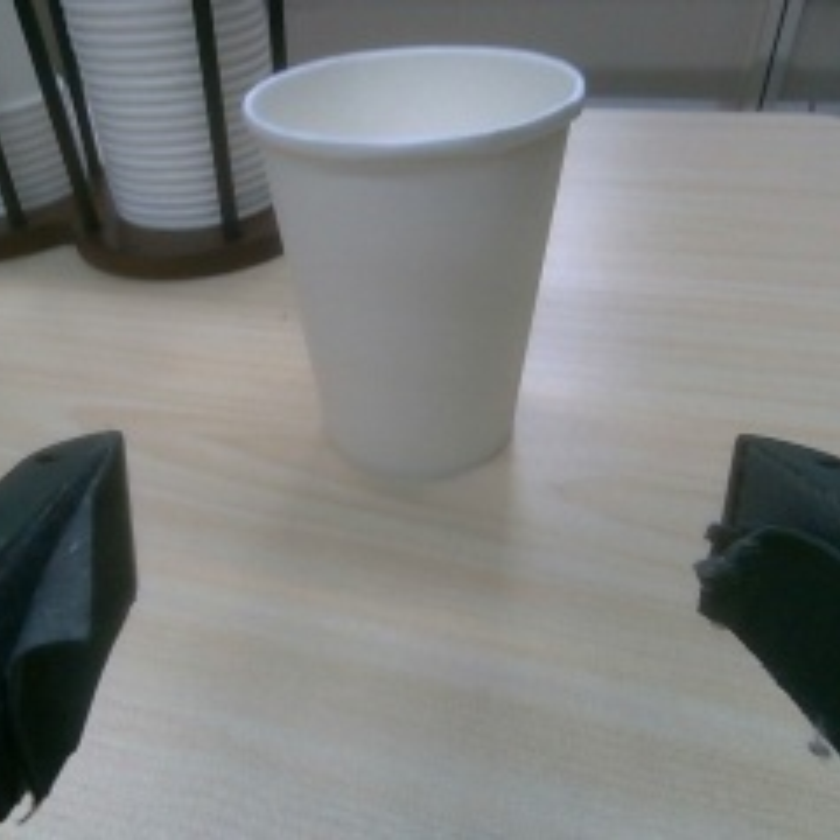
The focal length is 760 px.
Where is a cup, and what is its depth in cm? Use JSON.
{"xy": [418, 246], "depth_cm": 15.5}
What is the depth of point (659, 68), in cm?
129.2
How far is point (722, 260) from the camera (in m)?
0.277
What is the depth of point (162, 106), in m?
0.280
